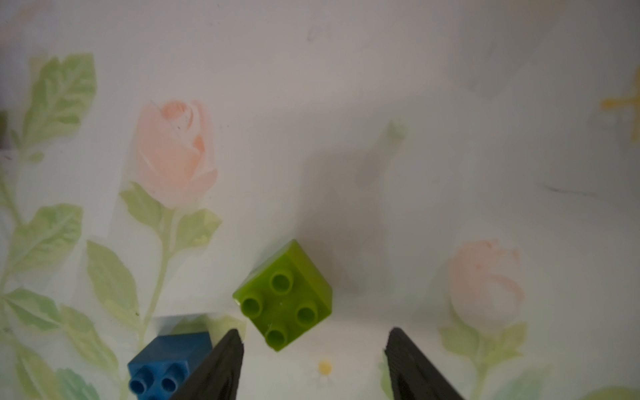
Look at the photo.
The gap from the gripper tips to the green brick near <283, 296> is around 0.021 metres.
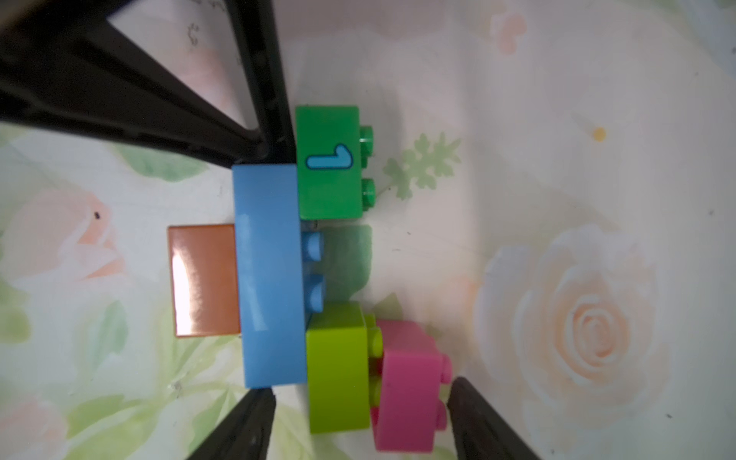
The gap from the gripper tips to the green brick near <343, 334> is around 0.026 metres.
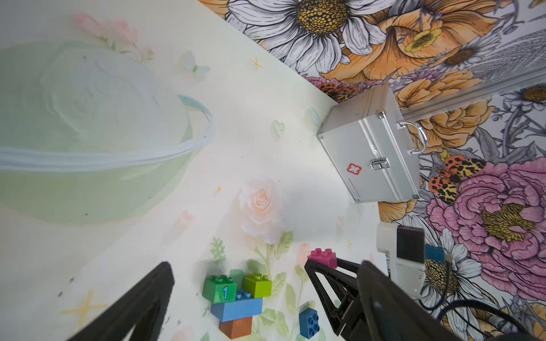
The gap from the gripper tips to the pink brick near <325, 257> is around 0.217 metres.
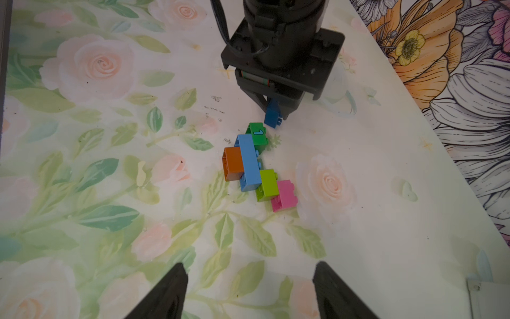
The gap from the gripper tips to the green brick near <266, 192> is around 0.120 metres.
